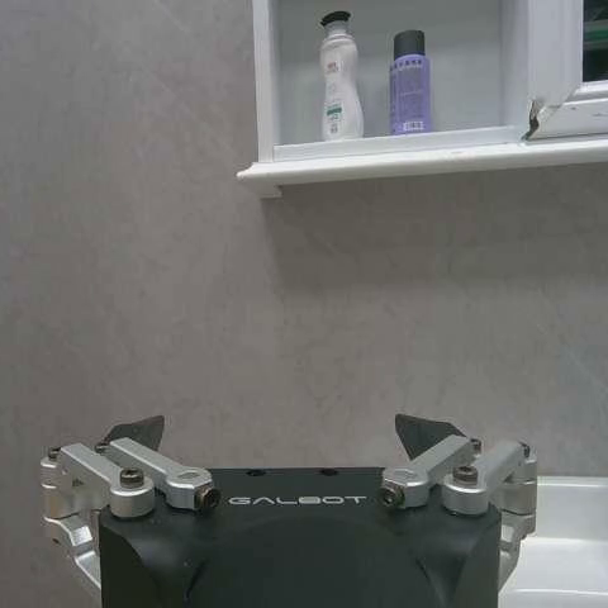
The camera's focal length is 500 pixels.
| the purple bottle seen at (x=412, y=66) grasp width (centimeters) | 4 |
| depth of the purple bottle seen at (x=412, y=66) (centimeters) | 55 |
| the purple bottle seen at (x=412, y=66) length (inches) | 5 |
